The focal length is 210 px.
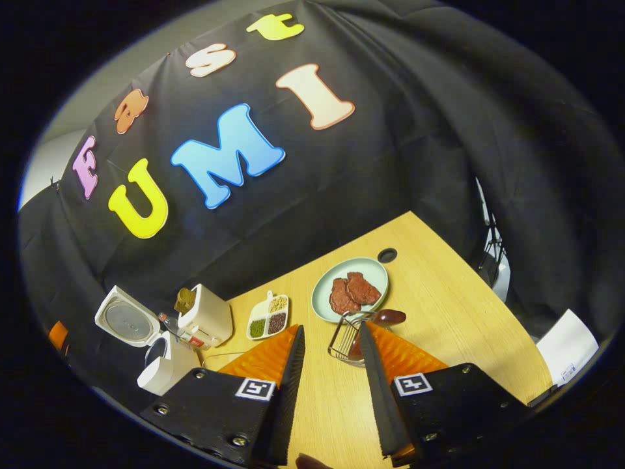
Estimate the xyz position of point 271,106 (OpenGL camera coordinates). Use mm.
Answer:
(-139, 467, -550)

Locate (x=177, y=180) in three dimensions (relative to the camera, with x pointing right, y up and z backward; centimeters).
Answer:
(-48.9, 22.0, -61.9)

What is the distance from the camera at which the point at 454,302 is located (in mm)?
304

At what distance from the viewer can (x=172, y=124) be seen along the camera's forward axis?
52.3 cm

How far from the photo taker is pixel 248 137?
59.6cm

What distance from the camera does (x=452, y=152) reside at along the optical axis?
0.531m

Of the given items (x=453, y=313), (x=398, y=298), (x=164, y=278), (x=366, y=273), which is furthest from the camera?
(x=164, y=278)

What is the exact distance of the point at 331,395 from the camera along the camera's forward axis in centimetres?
27.5

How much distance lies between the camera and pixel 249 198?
68.7 centimetres

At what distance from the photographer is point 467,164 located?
525mm

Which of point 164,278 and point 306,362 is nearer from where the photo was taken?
point 306,362

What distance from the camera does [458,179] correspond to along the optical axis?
568 millimetres

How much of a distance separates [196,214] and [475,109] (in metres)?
0.979

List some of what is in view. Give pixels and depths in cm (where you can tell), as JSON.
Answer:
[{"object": "wire chopstick holder", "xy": [347, 335]}, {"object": "dark wooden spoon", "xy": [388, 317], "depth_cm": 17.7}]

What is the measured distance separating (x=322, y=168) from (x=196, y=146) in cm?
44.7

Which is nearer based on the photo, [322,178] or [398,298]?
[398,298]

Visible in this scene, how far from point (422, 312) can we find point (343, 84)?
75.7cm

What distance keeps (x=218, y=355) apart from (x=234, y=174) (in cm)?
68.3
